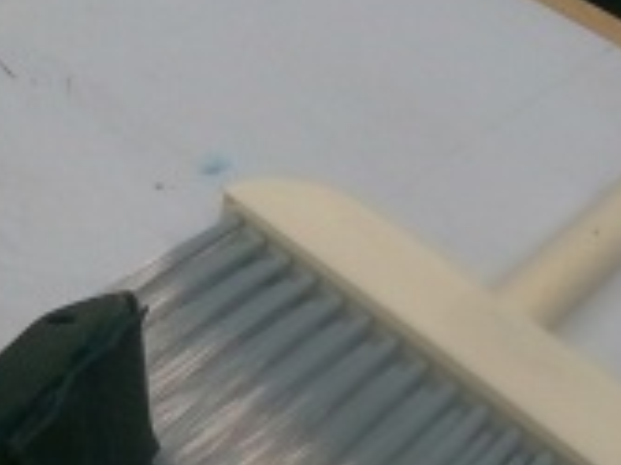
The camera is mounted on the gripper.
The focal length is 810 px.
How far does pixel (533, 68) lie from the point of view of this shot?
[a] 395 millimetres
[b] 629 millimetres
[a] 395 millimetres
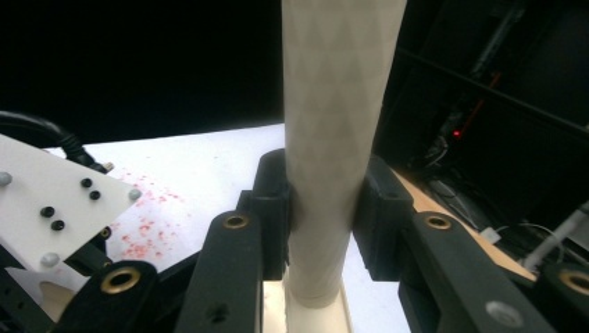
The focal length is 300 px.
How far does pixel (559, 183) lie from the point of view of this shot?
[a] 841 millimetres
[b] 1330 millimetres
[b] 1330 millimetres
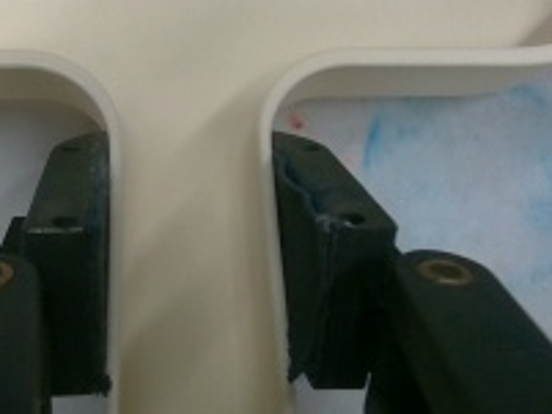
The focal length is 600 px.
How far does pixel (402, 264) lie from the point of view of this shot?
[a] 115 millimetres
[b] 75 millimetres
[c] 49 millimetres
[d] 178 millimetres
[b] 75 millimetres
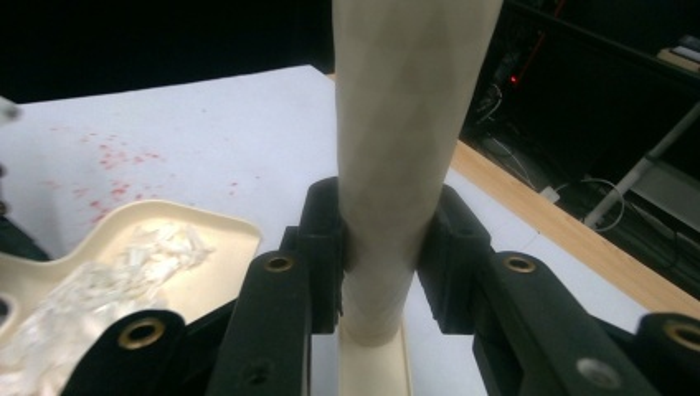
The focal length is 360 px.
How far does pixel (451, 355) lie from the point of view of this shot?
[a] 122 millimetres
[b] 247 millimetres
[b] 247 millimetres
